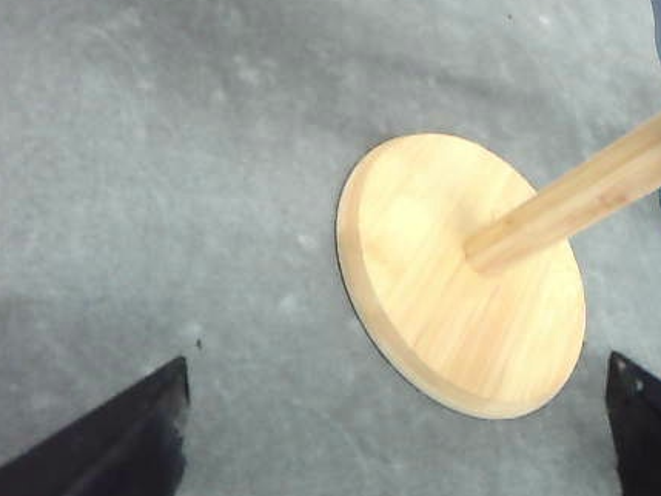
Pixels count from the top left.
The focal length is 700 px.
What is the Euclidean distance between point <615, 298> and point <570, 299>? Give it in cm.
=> 6.0 cm
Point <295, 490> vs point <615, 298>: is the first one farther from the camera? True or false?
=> False
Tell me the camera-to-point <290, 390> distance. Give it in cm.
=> 28.7 cm
